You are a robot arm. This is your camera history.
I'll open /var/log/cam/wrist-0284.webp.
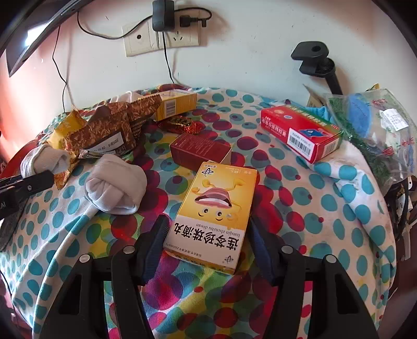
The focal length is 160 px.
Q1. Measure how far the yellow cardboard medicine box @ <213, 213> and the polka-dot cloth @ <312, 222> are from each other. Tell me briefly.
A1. Close to 105 mm.

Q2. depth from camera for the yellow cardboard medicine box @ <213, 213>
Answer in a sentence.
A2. Its depth is about 110 mm.

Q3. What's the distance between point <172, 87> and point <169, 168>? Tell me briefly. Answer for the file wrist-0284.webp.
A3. Close to 236 mm.

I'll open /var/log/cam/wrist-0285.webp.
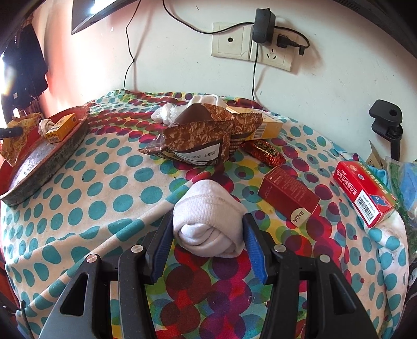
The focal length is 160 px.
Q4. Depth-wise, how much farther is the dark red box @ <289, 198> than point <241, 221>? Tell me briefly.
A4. Close to 31 mm.

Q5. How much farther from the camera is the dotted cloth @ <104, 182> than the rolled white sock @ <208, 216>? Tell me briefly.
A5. Close to 78 mm.

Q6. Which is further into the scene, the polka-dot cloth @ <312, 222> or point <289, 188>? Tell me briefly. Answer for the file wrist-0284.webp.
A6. Point <289, 188>, by depth.

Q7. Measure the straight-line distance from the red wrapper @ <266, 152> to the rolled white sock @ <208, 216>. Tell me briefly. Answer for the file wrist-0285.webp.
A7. ~140 mm

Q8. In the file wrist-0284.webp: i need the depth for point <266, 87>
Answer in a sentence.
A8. I'd say 298 mm.

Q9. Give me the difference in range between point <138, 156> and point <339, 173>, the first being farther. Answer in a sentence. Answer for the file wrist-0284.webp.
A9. My estimate is 63 mm.

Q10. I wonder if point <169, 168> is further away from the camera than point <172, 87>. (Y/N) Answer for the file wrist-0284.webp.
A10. N

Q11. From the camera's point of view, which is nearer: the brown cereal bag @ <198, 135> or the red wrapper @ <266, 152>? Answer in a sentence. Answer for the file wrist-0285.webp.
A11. The brown cereal bag is the nearer one.

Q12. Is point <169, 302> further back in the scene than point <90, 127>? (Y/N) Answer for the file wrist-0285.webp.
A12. N

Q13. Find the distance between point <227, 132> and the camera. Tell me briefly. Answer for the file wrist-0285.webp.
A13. Depth: 141 mm.

